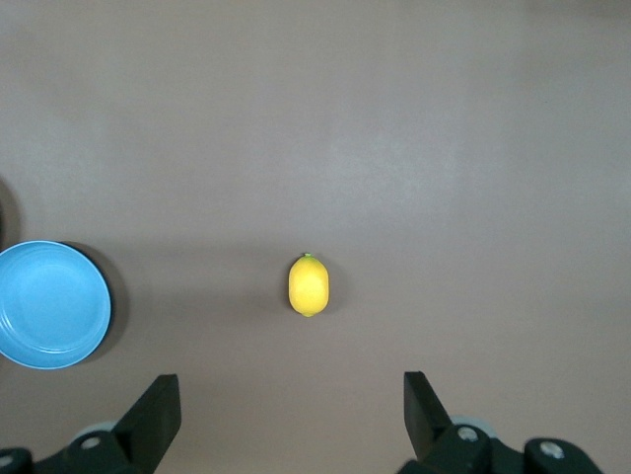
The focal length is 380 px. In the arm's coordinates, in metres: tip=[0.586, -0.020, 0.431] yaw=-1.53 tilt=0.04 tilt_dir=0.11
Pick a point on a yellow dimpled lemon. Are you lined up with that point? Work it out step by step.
Yellow dimpled lemon: pixel (308, 274)
Going straight down, the gripper lands at: (308, 259)
Gap right in the image ~ -0.001 m
Gap up in the image ~ -0.019 m
Image right, in the arm's axes = (cos(yaw), sin(yaw)) = (cos(-1.53), sin(-1.53)) = (0.041, -0.999)
Image up, in the arm's axes = (-sin(yaw), cos(yaw)) = (0.999, 0.041)
Move = gap right * image right + gap up * image up = -0.001 * (0.041, -0.999) + (-0.019) * (0.999, 0.041) = (-0.019, 0.000) m
Goal = tip + move = (0.586, -0.020) + (-0.019, 0.000) = (0.567, -0.020) m
Length of the move = sqrt((-0.019)**2 + 0.000**2) = 0.019 m
Lined up (within 0.02 m)? 0.019 < 0.02, so yes
